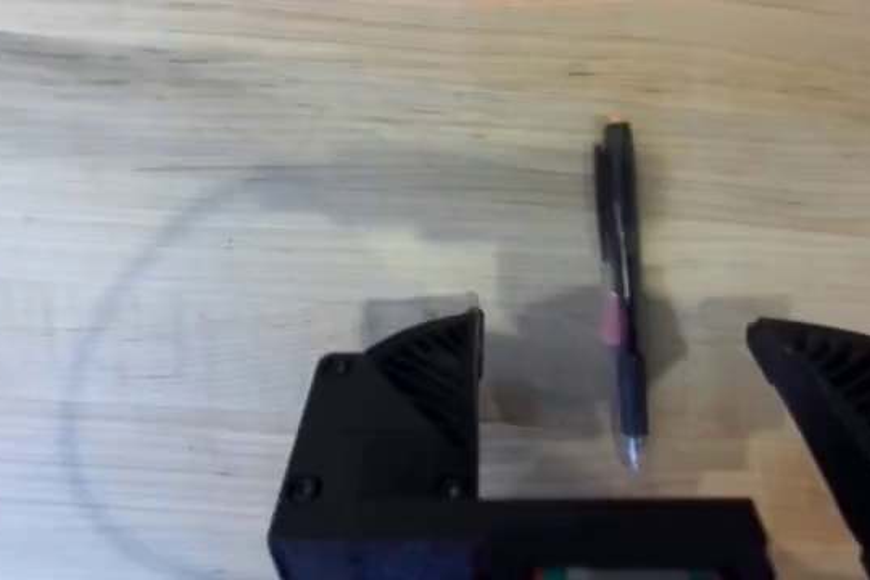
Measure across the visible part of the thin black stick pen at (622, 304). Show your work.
Physical size ≈ 14.6 cm
Edge pixels: (610, 119), (634, 468)
Apparent size = √((634 - 610)² + (468 - 119)²) = 350 px
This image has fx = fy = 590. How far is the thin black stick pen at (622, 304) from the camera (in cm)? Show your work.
Depth = focal length × physical size / apparent size = 590 × 14.6 / 350 = 24.6 cm
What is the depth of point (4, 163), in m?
0.226
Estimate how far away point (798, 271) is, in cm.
25.6
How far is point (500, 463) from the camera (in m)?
0.246
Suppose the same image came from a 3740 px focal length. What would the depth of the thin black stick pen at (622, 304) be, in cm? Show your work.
Depth = focal length × physical size / apparent size = 3740 × 14.6 / 350 = 156.0 cm
